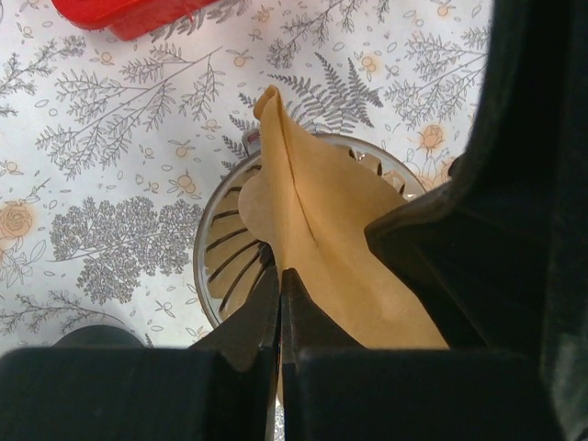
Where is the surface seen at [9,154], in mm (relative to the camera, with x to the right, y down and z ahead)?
(-230, -53, 313)

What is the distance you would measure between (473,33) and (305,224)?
28.9cm

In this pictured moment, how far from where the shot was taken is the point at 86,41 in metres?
0.314

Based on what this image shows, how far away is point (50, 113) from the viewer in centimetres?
31.5

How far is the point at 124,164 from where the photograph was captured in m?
0.320

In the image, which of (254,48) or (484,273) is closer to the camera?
(484,273)

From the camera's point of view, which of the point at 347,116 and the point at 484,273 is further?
the point at 347,116

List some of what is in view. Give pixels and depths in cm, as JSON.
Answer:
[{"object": "dripper", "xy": [214, 239], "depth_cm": 17.3}, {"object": "brown coffee filter", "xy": [310, 211], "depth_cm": 15.1}]

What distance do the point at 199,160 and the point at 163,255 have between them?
0.085m

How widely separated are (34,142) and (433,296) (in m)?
0.331

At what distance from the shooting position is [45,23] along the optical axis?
1.022ft

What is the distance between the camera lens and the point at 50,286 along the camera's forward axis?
0.320 meters

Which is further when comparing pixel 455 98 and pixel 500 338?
pixel 455 98

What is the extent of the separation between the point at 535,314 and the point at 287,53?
29.6 cm

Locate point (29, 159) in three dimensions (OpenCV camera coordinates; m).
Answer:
(-0.214, -0.049, 0.315)

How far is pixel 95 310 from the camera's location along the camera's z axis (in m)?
0.323

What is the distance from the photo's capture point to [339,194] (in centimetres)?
15.2

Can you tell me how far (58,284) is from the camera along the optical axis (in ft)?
1.050
